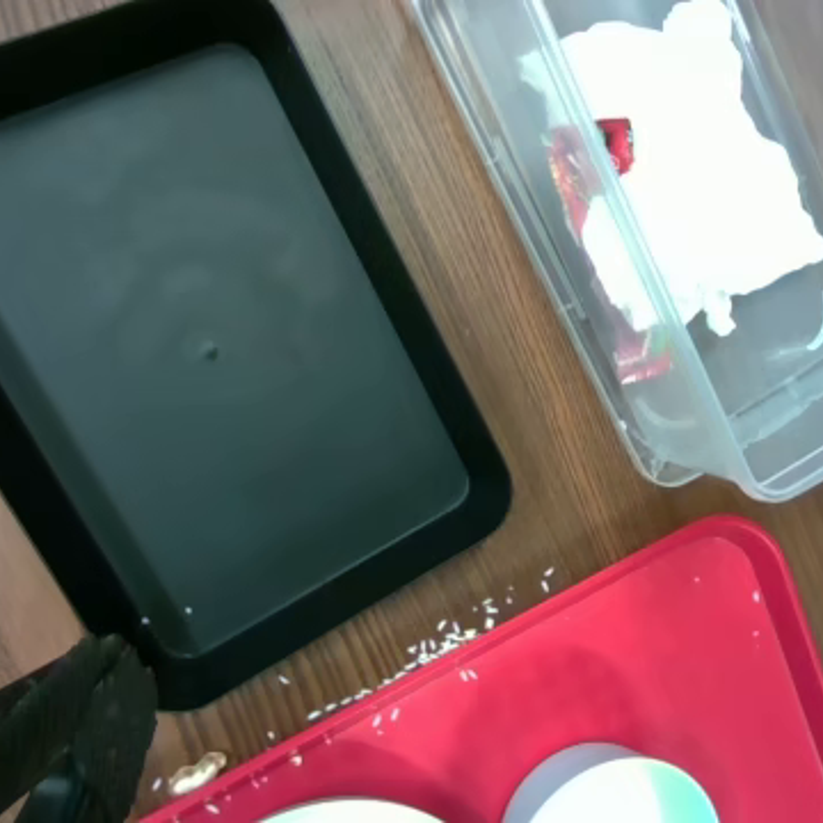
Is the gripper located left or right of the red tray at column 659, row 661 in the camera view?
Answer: Left
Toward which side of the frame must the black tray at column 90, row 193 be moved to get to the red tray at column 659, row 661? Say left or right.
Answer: Right
